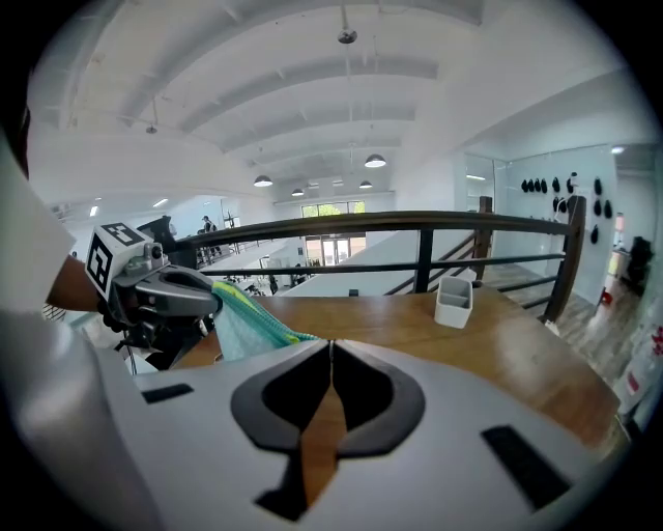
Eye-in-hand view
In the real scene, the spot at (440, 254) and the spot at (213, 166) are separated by 6.20 meters, point to point.
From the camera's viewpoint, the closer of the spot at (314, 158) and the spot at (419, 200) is the spot at (419, 200).
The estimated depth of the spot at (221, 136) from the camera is 3.07 meters.
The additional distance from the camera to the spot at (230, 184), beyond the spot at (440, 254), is 2.61 meters.
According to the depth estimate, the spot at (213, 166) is 3.72 meters from the camera.
